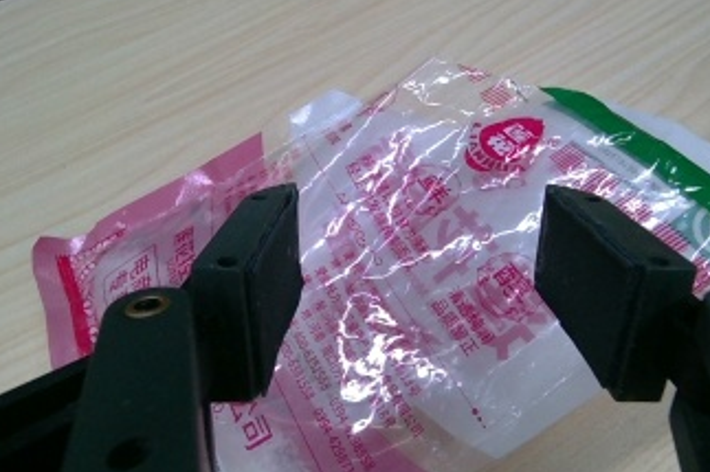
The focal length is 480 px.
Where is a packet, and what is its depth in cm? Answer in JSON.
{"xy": [431, 369], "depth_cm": 13.4}
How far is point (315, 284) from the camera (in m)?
0.149
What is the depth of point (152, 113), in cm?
25.4
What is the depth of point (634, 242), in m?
0.081
